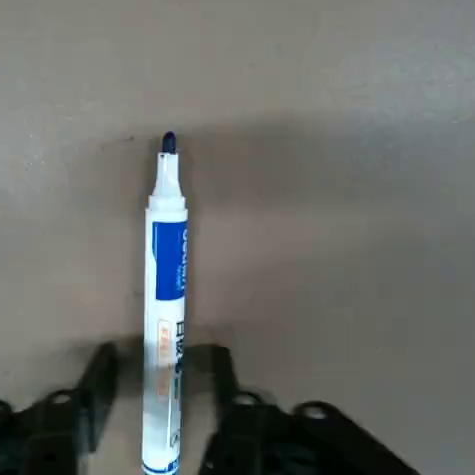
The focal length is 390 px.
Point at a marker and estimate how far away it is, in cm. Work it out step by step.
Pixel: (167, 214)
Opposite edges: (145, 303), (184, 303)
Apparent size = 184 − 145 = 39 px
True size ≈ 1.3 cm
Distance = focal length × true size ÷ apparent size = 390 × 1.3 ÷ 39 = 13.0 cm
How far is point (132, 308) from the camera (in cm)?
14.9
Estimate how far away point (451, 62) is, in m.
0.133
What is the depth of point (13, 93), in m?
0.133
